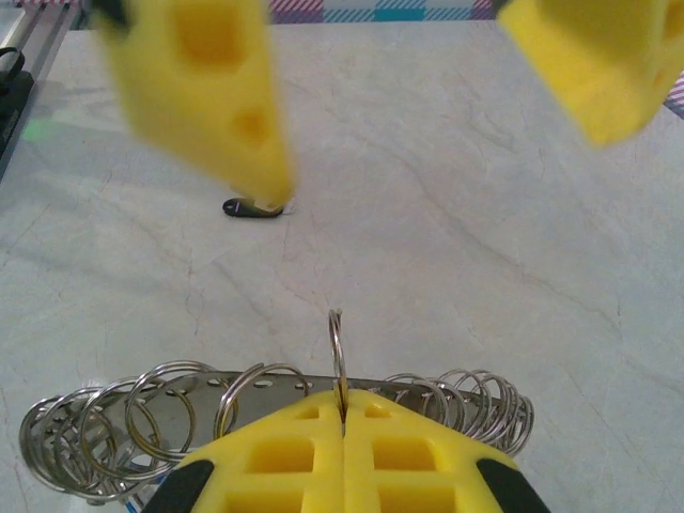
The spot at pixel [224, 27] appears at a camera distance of 6 cm.
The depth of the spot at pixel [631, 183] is 40 cm.
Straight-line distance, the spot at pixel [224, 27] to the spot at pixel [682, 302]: 37 cm.
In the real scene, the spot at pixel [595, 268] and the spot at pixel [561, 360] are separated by 10 cm, point to point.
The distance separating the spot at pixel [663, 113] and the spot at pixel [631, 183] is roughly 17 cm.
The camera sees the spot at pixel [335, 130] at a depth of 42 cm.
